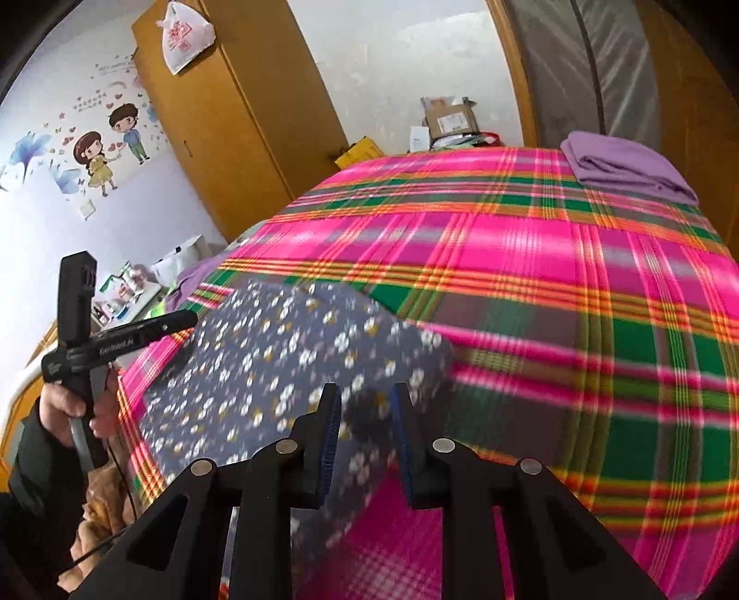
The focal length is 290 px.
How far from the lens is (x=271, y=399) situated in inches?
6.41

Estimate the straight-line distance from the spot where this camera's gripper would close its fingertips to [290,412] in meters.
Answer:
0.053

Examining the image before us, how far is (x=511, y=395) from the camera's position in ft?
0.487

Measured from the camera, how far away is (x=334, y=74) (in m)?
1.106

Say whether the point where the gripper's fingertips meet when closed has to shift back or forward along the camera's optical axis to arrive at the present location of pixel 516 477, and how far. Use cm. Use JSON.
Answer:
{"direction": "back", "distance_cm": 6.5}

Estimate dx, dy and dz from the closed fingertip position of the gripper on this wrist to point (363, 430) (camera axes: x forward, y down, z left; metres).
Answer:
(0.004, 0.019, 0.004)

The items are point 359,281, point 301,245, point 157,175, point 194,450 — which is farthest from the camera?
point 157,175

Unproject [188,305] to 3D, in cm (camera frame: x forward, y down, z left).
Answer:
(39.8, -2.0, 29.5)

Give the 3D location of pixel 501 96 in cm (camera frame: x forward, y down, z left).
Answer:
(87.2, -97.6, -58.4)

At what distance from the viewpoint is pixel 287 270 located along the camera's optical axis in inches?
13.61

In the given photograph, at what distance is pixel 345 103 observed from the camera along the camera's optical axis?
4.045 ft

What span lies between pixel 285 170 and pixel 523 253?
1.196m

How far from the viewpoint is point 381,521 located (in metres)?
0.123

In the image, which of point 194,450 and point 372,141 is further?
point 372,141

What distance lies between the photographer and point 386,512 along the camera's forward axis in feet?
0.413

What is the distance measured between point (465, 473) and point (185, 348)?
27.8cm

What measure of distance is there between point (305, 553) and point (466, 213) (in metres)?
0.345

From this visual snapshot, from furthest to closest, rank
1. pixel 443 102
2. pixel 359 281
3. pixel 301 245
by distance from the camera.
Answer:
1. pixel 443 102
2. pixel 301 245
3. pixel 359 281

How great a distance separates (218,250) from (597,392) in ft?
6.566

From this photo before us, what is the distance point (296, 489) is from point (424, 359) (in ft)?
0.337

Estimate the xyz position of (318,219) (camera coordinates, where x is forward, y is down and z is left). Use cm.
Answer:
(43.6, -15.9, 8.1)

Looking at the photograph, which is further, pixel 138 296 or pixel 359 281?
pixel 138 296

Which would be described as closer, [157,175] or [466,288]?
[466,288]

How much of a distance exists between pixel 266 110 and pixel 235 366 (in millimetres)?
1256

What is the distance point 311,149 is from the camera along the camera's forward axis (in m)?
1.220

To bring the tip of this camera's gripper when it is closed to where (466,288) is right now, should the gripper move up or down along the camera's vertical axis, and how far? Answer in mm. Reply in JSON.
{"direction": "up", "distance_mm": 60}

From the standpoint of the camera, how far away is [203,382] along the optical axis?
0.200 m
